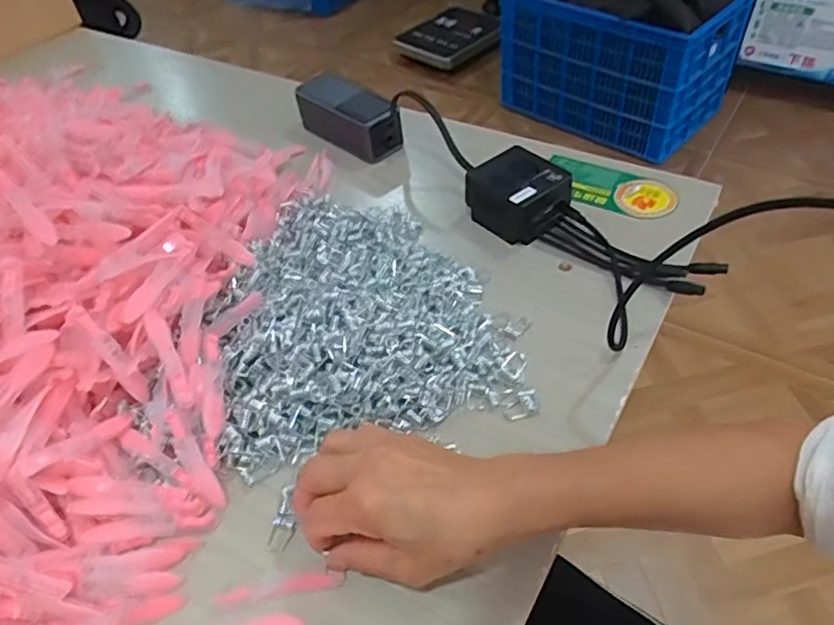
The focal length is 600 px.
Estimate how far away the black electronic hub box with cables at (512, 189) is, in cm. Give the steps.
Edge pixels: (467, 171), (553, 226)
Actual size ~ 9.9 cm
Size in the image = sqrt((553 - 467)**2 + (226 - 171)**2) = 102 px
Distance from the camera = focal length * actual size / size in the image = 600 * 9.9 / 102 = 58.2 cm
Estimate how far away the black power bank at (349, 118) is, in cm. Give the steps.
Edge pixels: (296, 89), (402, 146)
Actual size ~ 13.5 cm
Size in the image = sqrt((402 - 296)**2 + (146 - 89)**2) = 120 px
Distance from the camera = focal length * actual size / size in the image = 600 * 13.5 / 120 = 67.5 cm
